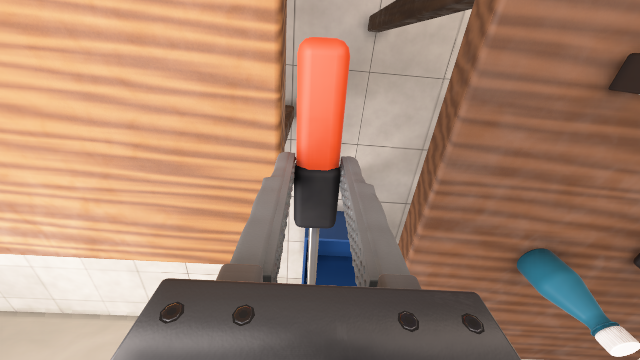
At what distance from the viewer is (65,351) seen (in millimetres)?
1452

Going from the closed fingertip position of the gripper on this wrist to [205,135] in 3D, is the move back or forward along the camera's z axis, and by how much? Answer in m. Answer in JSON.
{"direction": "forward", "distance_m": 0.114}

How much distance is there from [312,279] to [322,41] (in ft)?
0.584

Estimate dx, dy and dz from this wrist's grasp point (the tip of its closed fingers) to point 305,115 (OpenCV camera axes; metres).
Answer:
(-0.006, -0.026, -0.032)

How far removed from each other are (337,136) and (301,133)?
2.1cm

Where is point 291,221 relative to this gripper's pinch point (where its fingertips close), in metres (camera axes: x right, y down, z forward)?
(-0.151, 0.233, 1.132)

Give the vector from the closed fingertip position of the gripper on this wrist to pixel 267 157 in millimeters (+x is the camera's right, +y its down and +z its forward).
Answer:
(-62, -17, 128)

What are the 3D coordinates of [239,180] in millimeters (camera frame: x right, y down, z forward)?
(-103, 1, 310)

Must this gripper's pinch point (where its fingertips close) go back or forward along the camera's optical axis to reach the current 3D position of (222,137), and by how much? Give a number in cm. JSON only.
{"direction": "forward", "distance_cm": 11.5}

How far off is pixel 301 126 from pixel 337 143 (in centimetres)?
2.4

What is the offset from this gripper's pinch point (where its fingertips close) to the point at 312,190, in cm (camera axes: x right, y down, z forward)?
(-0.3, 1.7, -1.2)

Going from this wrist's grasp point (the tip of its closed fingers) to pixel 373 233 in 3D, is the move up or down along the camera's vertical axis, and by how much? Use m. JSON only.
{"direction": "down", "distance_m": 0.031}

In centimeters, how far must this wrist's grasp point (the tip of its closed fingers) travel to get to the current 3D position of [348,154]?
96.8

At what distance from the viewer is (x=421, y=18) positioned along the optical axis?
48.3cm

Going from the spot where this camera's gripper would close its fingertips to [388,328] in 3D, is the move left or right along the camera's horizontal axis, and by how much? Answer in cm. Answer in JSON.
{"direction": "right", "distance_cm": 1.7}

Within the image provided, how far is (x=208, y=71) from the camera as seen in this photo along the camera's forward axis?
0.818ft

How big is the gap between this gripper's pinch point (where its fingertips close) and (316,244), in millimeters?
64

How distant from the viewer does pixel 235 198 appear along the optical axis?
1.060 ft

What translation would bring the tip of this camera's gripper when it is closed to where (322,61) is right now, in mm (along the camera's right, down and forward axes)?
(3, -50, -46)

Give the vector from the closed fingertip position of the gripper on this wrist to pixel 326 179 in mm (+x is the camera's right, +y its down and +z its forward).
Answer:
(6, 10, -15)
